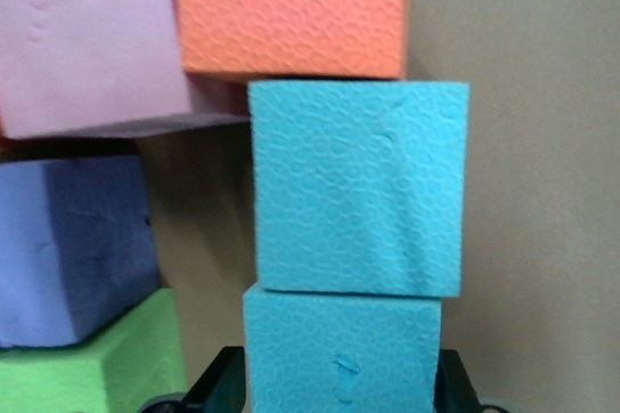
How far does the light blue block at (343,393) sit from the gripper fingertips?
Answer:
Roughly 3.1 centimetres.
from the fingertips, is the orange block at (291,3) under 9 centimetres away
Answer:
No.
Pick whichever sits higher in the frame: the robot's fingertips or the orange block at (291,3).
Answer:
The orange block at (291,3).
